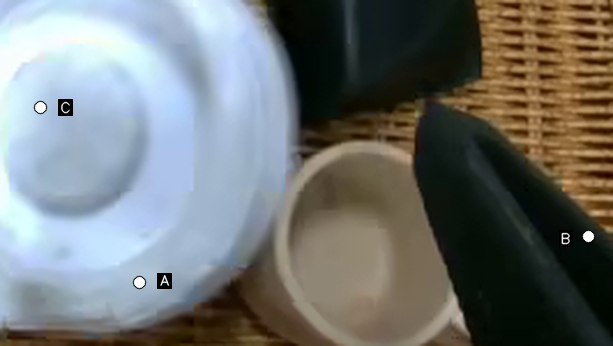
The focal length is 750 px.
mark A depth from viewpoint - 16 centimetres
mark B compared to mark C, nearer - Mark B
